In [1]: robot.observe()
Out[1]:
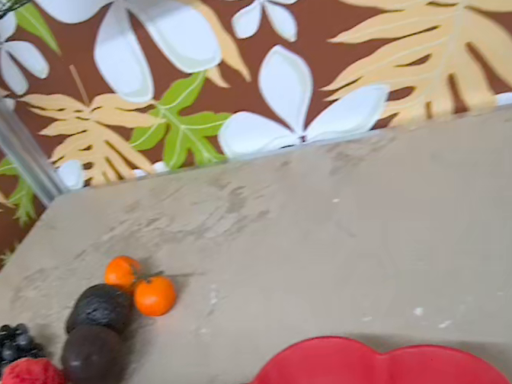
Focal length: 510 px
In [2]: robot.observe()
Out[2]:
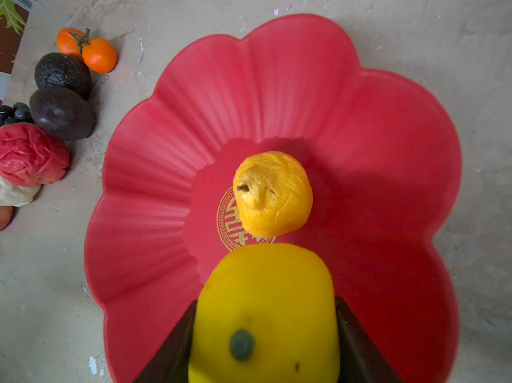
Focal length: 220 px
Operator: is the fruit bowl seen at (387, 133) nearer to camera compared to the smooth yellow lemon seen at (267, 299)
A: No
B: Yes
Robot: A
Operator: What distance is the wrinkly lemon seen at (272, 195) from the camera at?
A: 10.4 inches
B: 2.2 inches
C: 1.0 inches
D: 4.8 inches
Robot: D
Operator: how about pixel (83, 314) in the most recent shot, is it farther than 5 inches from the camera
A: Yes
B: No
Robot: A
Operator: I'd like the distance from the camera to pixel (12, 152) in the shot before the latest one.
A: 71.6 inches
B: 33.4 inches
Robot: B
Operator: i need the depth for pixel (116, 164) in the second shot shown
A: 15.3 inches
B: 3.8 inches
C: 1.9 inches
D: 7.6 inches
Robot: D
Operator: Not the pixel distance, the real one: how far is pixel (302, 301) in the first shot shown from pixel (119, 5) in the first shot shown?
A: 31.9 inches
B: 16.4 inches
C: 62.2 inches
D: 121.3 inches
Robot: B
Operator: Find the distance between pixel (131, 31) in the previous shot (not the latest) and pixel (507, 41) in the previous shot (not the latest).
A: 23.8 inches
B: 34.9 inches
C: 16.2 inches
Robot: C
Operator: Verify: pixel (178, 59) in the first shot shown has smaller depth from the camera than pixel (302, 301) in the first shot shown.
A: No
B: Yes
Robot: A
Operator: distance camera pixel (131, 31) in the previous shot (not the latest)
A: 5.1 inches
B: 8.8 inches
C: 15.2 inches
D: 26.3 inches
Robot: D
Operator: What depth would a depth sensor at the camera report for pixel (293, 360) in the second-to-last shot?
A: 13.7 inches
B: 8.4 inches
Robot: A
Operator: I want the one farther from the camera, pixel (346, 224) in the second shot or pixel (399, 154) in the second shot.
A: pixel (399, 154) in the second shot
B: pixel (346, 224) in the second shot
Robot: B
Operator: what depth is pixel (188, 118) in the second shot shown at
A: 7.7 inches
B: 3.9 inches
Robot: A
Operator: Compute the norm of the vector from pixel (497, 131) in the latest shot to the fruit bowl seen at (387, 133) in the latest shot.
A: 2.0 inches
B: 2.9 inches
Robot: B
